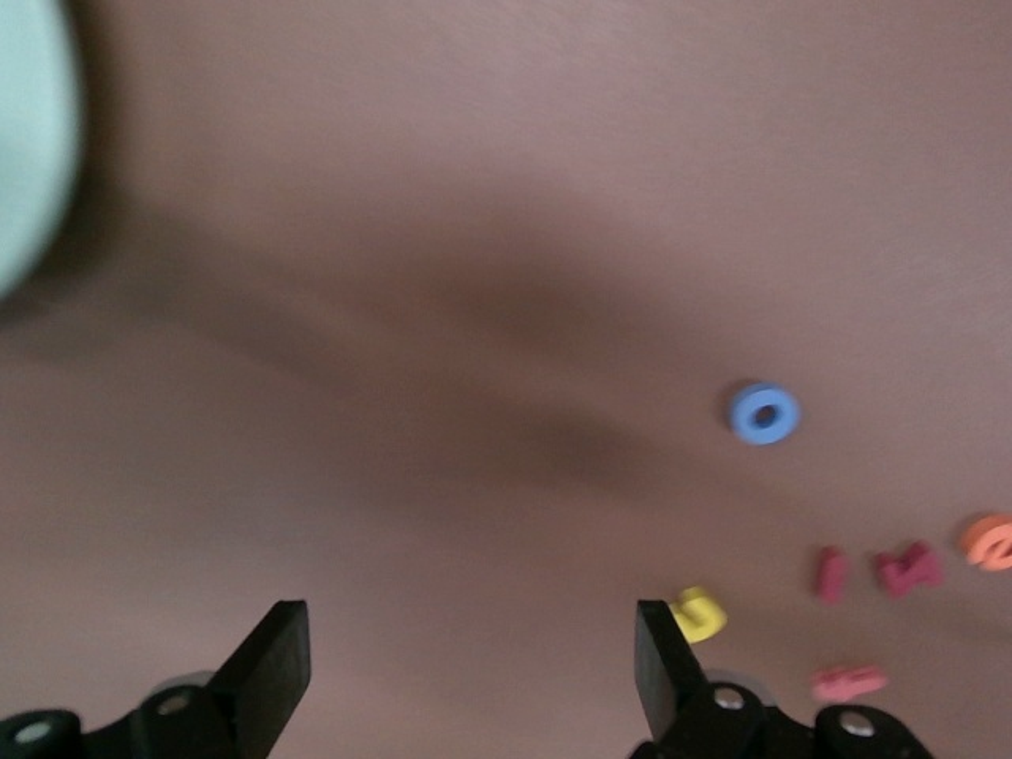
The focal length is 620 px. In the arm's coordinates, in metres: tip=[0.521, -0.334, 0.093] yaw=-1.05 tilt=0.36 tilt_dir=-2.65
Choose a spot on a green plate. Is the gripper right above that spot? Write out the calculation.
Green plate: pixel (40, 83)
Going straight down, the gripper lands at: (486, 433)
Error right in the picture ≈ -0.133 m
Error up in the picture ≈ 0.133 m
Picture right, in the arm's axes = (cos(yaw), sin(yaw)) = (cos(-1.05), sin(-1.05)) = (0.498, -0.867)
Picture up, in the arm's axes = (-sin(yaw), cos(yaw)) = (0.867, 0.498)
Move = error right × picture right + error up × picture up = -0.133 × (0.498, -0.867) + 0.133 × (0.867, 0.498) = (0.049, 0.182) m
Target = tip + move = (0.521, -0.334) + (0.049, 0.182) = (0.570, -0.152) m
Distance to move = √(0.049² + 0.182²) = 0.188 m
Lined up (within 0.02 m)? 0.188 ≥ 0.02, so no
